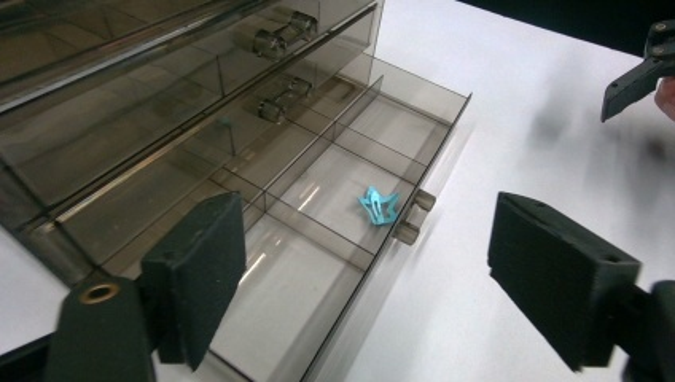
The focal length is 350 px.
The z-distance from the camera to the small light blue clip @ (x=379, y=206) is 19.9 cm.
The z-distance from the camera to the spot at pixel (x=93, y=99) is 9.5 cm.
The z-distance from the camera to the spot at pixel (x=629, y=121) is 29.6 cm.
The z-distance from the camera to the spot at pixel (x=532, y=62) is 34.4 cm.
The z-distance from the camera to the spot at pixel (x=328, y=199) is 20.3 cm.
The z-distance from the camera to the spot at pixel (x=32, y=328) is 14.2 cm.
